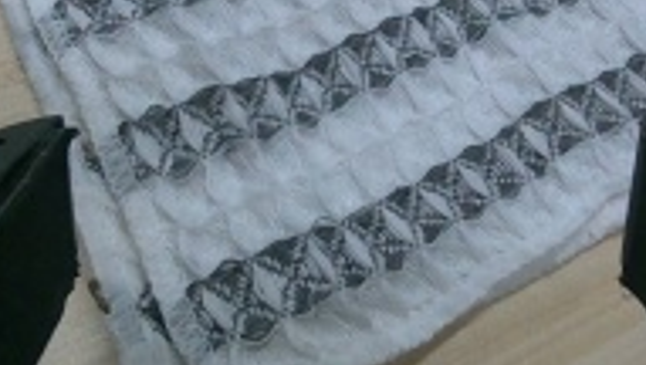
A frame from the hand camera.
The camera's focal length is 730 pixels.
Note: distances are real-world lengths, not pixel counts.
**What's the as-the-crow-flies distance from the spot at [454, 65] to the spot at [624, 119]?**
My estimate is 4.0 cm.

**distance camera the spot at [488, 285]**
It's roughly 13.9 cm from the lens.

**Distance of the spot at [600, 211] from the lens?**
It's about 15.2 cm away.

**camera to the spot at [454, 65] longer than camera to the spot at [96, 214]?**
Yes

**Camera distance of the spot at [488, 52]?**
Looks like 16.5 cm.

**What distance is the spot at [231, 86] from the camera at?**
I'd say 14.8 cm.

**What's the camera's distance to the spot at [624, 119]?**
Maybe 16.5 cm.

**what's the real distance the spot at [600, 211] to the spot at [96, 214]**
My estimate is 9.9 cm.

